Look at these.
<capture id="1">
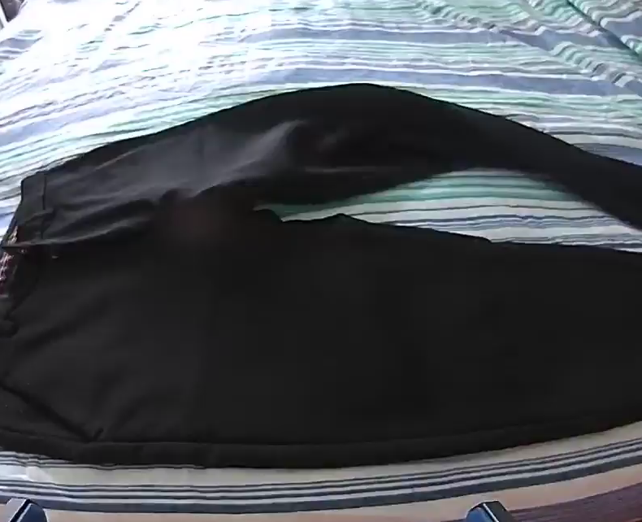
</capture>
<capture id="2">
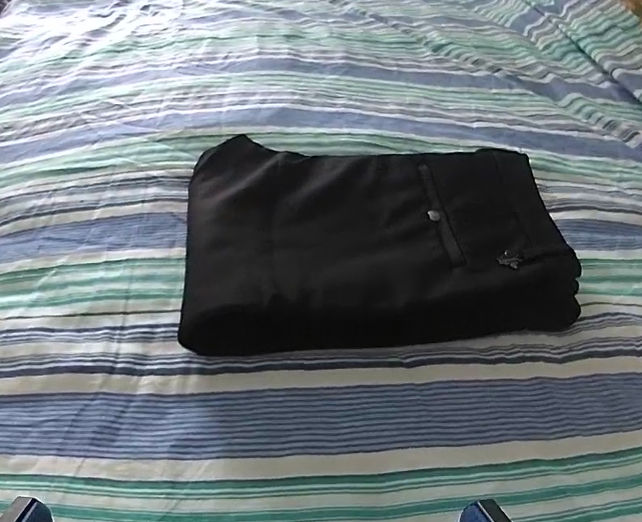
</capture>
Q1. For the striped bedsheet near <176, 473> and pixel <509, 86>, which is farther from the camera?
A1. pixel <509, 86>

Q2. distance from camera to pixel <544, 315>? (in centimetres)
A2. 38 cm

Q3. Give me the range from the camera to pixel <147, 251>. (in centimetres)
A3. 43 cm

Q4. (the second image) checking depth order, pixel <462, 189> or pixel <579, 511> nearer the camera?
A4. pixel <579, 511>

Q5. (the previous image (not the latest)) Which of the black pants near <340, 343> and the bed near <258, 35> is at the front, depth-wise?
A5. the black pants

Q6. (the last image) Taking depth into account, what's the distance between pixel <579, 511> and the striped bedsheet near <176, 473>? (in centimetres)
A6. 26 cm

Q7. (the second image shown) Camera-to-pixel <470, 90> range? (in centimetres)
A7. 75 cm

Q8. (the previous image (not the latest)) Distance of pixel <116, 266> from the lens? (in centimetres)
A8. 41 cm

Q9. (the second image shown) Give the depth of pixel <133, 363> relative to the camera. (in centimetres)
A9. 34 cm

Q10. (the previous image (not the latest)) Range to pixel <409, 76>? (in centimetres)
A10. 69 cm

